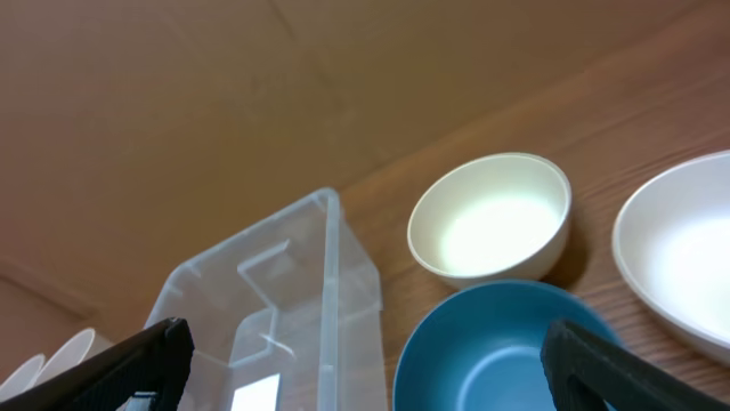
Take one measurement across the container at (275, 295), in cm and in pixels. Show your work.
True span ≈ 29.2 cm
Edges: (153, 310), (380, 298)
Apparent span = √((380 - 153)² + (310 - 298)²) = 227 px
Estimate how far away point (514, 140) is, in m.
0.533
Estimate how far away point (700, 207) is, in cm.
30.6
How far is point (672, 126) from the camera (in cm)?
40.8
